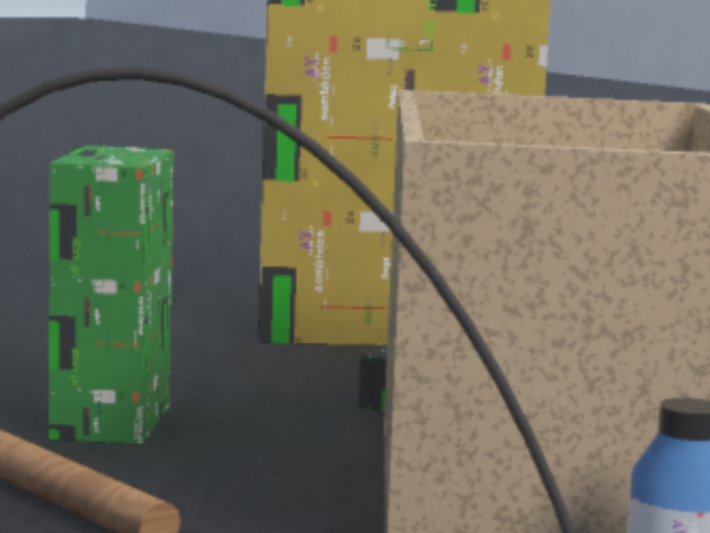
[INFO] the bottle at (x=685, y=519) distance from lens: 82 centimetres
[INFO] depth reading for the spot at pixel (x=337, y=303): 141 centimetres
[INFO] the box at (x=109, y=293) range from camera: 111 centimetres
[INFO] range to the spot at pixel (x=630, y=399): 89 centimetres
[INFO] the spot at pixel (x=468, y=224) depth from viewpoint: 87 centimetres
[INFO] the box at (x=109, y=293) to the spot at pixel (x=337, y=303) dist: 33 centimetres
